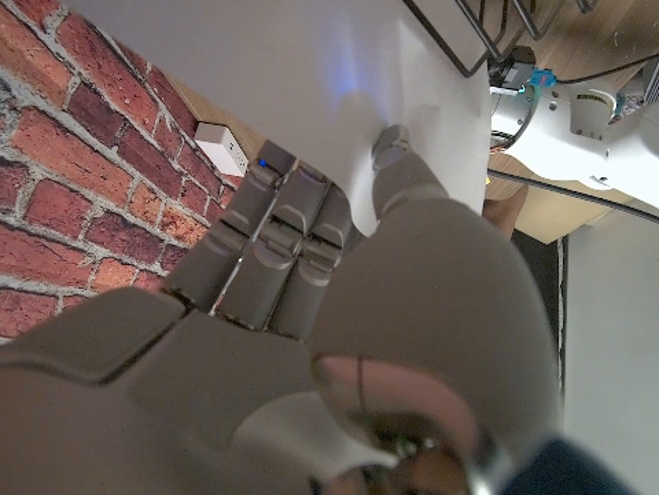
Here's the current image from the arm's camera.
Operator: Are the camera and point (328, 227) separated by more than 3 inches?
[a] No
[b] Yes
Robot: b
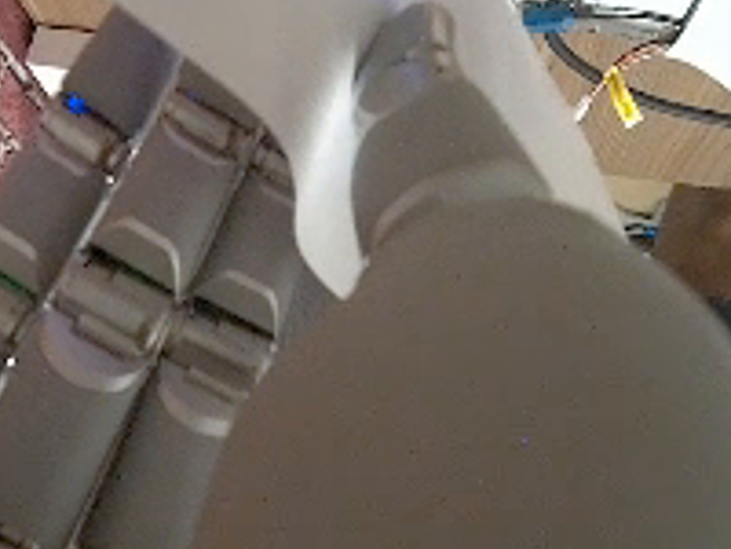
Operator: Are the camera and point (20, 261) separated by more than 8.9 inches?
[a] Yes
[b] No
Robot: b
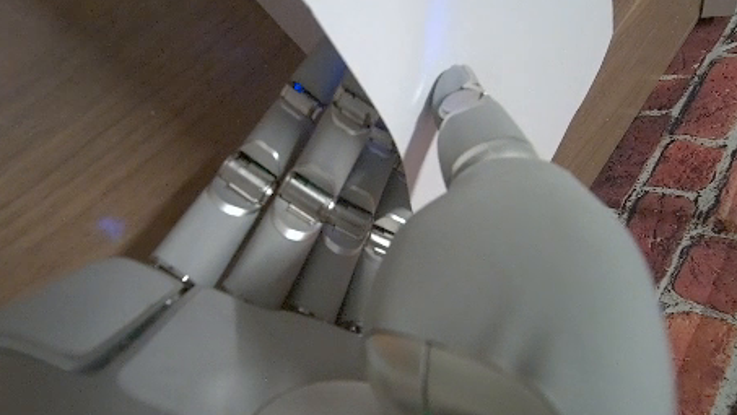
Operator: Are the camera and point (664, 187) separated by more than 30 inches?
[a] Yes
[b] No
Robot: b
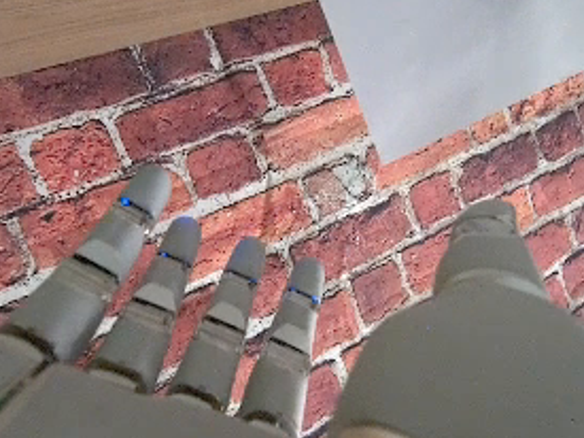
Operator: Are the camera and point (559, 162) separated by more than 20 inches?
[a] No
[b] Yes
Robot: b
